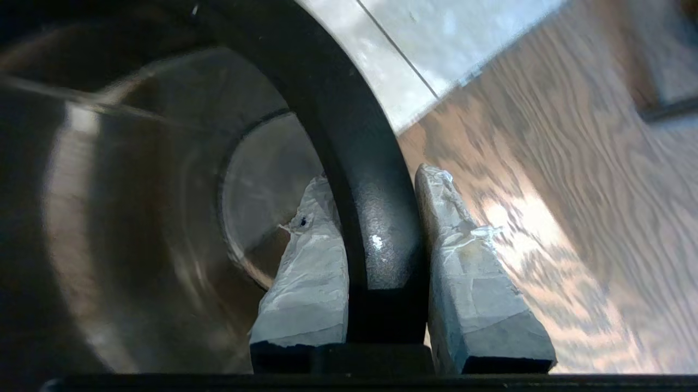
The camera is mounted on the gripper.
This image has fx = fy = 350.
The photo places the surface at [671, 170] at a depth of 16 in.
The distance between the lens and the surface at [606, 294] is 16 in.
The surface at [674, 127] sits 15 in from the camera.
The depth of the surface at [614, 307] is 16 in.
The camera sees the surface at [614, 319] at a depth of 16 in.
